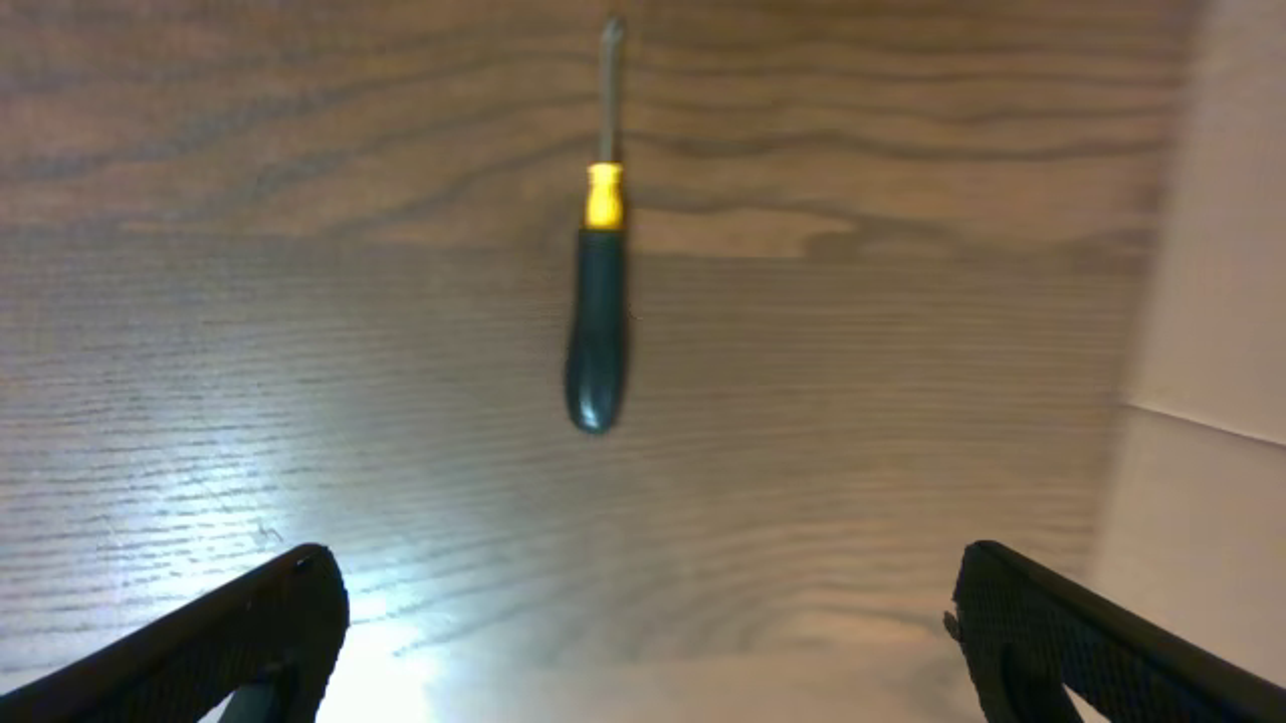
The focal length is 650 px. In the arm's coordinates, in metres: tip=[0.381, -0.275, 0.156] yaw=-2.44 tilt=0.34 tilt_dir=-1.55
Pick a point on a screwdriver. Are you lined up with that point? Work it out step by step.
Screwdriver: pixel (595, 348)
Where the gripper would land: (546, 379)
Offset right in the picture ~ 0.017 m
Offset up in the picture ~ 0.013 m
Picture right, in the arm's axes = (cos(yaw), sin(yaw)) = (cos(-2.44), sin(-2.44)) = (-0.764, -0.645)
Picture up, in the arm's axes = (-sin(yaw), cos(yaw)) = (0.645, -0.764)
Move = offset right * picture right + offset up * picture up = 0.017 * (-0.764, -0.645) + 0.013 * (0.645, -0.764) = (-0.005, -0.021) m
New position = tip + move = (0.381, -0.275) + (-0.005, -0.021) = (0.376, -0.296) m
Distance to move = sqrt((-0.005)**2 + (-0.021)**2) = 0.022 m
Lined up (within 0.02 m)? 0.022 >= 0.02, so no
